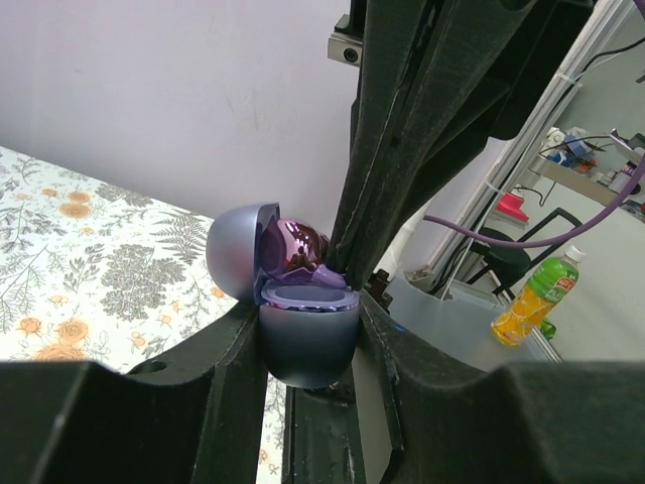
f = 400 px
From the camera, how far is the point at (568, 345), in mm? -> The depth is 2228 mm.
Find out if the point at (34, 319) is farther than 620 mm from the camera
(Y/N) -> N
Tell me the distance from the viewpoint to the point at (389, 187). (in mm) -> Looks like 103 mm.
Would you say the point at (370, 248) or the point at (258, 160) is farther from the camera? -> The point at (258, 160) sits farther back.
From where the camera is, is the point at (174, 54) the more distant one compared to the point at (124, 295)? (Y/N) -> Y
